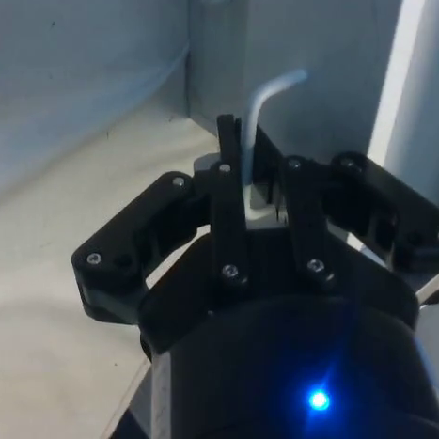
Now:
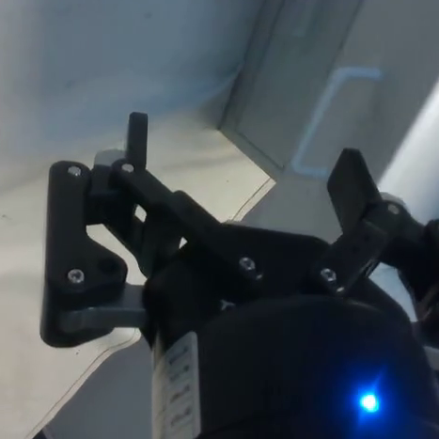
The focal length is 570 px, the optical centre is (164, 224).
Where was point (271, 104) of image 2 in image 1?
[222, 81]
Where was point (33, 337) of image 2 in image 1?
[58, 357]
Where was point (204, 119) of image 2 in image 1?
[167, 111]
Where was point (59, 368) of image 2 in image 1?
[101, 382]
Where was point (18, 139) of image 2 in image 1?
out of view
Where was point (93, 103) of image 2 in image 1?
[25, 123]
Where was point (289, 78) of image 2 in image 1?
[228, 49]
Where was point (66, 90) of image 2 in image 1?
out of view
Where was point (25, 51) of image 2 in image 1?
out of view
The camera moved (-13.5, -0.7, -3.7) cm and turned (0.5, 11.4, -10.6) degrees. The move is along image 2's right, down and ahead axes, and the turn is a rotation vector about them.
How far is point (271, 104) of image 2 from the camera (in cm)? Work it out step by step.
Match in image 1: (222, 81)
Lens distortion: small
Without the rotation = (222, 81) rotated by (-0.5, -11.4, 10.6) degrees = (134, 90)
Disparity in x = 134 - 271 = -137 px
Pixels from centre = 134 - 164 = -30 px
Depth = (focal length * move right - pixels from centre * move ahead) / disparity = (570 * (-13.5) - (-30) * (-3.7)) / (-137) = (-7695 - 111) / (-137) = -7806 / (-137) = 57.0 cm
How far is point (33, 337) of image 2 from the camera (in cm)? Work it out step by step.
Match in image 1: (58, 357)
Lens distortion: small
Without the rotation = (58, 357) rotated by (-0.5, -11.4, 10.6) degrees = (-91, 337)
Disparity in x = -91 - 33 = -124 px
Pixels from centre = -91 - 164 = -255 px
Depth = (focal length * move right - pixels from centre * move ahead) / disparity = (570 * (-13.5) - (-255) * (-3.7)) / (-124) = (-7695 - 943.5) / (-124) = -8638.5 / (-124) = 69.7 cm
